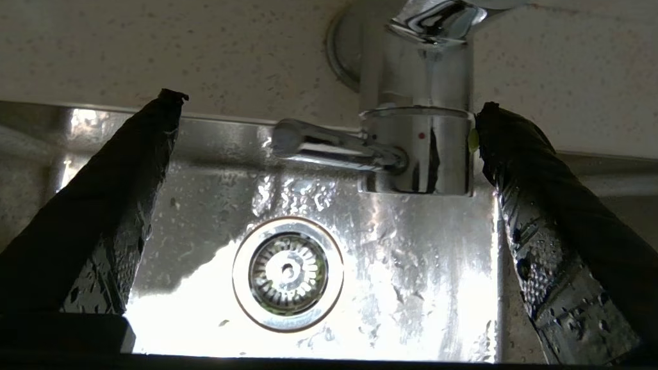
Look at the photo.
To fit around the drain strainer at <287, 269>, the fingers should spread 11 centimeters.
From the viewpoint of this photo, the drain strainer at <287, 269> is 43 centimeters away.
